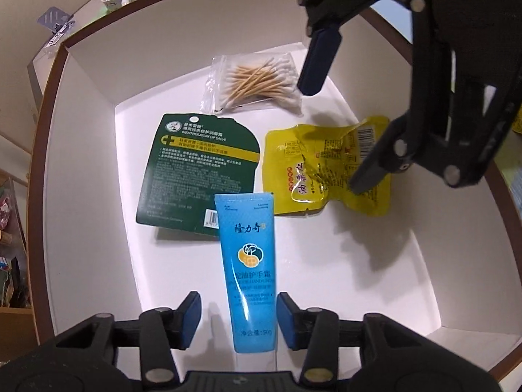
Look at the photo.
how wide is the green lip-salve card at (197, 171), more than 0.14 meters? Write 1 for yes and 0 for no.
0

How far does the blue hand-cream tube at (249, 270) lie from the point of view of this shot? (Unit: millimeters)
around 193 millimeters

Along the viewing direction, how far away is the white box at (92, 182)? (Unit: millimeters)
around 201 millimeters

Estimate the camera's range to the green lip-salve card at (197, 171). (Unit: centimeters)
around 21.5 centimeters

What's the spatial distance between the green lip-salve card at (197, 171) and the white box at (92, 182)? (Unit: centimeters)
around 9.1 centimeters

